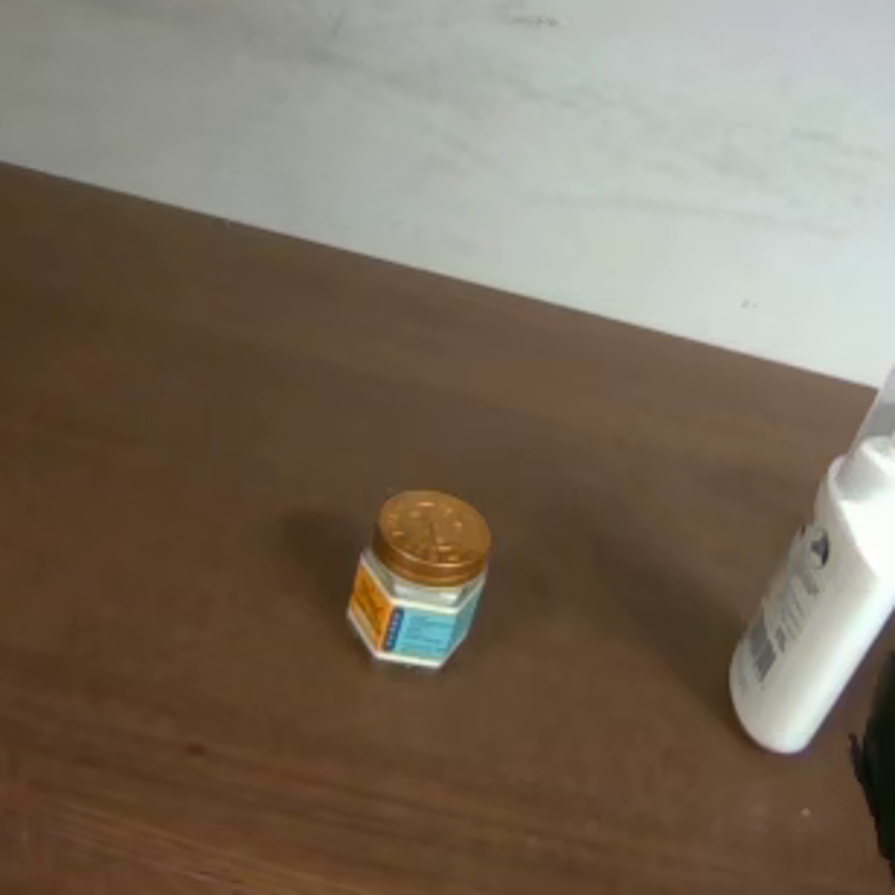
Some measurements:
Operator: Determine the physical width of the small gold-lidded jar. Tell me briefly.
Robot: The physical width of the small gold-lidded jar comes out to 3.9 cm.
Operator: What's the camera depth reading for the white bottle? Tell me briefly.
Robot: The range from the camera to the white bottle is 28.1 cm.
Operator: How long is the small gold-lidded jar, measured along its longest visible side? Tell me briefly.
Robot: The longest measurement of the small gold-lidded jar is around 5.7 cm.
